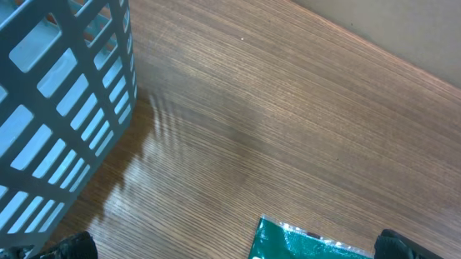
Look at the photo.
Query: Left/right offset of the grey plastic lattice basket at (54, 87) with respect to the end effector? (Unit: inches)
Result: 3.9 inches left.
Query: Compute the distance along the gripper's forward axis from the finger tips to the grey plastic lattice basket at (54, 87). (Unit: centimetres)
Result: 7.3 centimetres.
